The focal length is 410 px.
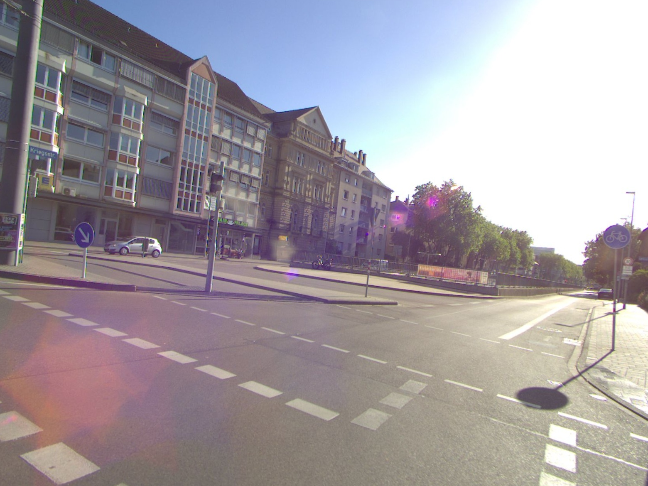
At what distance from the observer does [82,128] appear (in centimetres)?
3369

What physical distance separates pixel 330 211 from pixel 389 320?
56213 millimetres

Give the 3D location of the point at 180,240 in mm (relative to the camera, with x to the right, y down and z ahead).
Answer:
(-15602, -275, 44779)

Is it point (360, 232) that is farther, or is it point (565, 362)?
point (360, 232)

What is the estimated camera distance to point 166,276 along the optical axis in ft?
47.9

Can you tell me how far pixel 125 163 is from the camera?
36509 millimetres

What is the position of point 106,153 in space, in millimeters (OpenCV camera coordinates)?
(-18554, -7378, 35589)

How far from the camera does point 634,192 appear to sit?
102 ft

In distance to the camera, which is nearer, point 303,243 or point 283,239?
point 283,239

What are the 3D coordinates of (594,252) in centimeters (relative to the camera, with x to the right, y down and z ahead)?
(4944, 166, 7399)

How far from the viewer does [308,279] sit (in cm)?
2345

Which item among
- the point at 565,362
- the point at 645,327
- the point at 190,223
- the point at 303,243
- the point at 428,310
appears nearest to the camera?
the point at 565,362

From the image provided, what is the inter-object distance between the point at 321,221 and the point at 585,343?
2034 inches

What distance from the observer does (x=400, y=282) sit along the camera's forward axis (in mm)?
28393

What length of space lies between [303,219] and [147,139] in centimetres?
2487

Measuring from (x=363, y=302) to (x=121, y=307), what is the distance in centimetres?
785

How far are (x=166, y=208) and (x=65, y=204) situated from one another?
9.47m

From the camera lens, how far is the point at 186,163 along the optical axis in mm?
41458

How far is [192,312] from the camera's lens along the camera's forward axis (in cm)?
829

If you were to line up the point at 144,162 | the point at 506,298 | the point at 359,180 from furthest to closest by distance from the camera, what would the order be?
1. the point at 359,180
2. the point at 144,162
3. the point at 506,298

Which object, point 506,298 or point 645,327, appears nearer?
point 645,327

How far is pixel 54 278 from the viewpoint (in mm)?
9700

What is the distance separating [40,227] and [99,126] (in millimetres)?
9227
